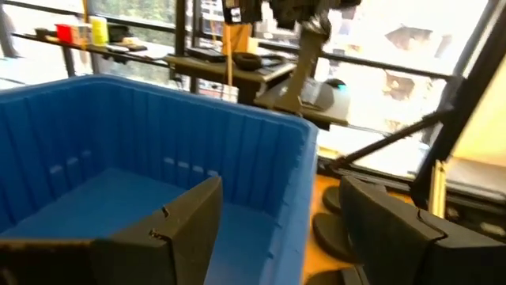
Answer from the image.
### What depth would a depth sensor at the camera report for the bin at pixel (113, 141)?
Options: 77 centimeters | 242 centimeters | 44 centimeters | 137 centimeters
44 centimeters

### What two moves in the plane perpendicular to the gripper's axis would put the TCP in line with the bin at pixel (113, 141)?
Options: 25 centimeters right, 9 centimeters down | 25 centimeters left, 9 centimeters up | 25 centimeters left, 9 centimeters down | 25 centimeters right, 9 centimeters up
25 centimeters left, 9 centimeters down

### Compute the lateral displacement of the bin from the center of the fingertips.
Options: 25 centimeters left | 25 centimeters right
25 centimeters left

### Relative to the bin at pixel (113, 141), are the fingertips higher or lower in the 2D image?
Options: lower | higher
lower

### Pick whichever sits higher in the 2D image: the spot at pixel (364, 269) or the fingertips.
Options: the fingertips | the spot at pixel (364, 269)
the fingertips

